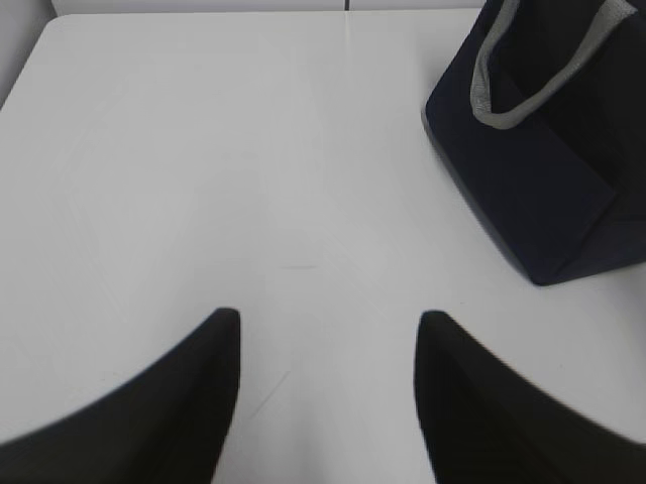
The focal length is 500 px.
(1) Please report the distance between the fingertips and the pale grey strap at (497, 121). Measure in cm. Format: JSON
Solution: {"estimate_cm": 33.3}
